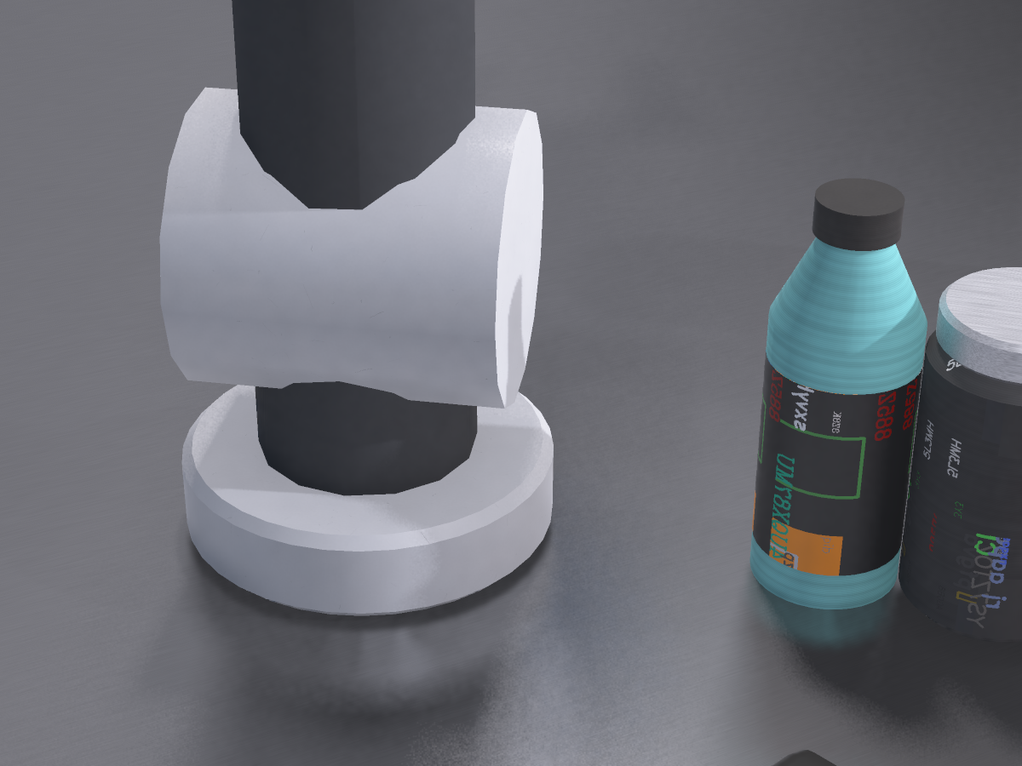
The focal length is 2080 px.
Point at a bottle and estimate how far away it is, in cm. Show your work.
Position in the image: (839, 407)
Edge pixels: (815, 608), (864, 179)
Apparent span = √((864 - 815)² + (608 - 179)²) = 432 px
Physical span ≈ 15.8 cm
Depth = focal length × physical span / apparent span = 2080 × 15.8 / 432 = 76.1 cm
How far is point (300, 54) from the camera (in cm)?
67.1
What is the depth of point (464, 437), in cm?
76.9
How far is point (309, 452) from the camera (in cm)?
75.0
